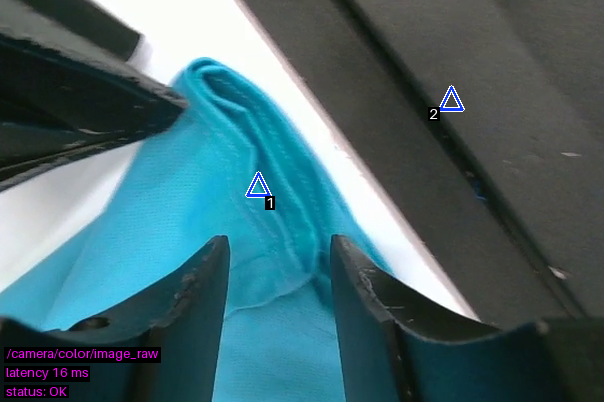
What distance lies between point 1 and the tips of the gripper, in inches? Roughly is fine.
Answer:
1 in
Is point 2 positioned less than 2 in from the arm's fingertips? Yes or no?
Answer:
No
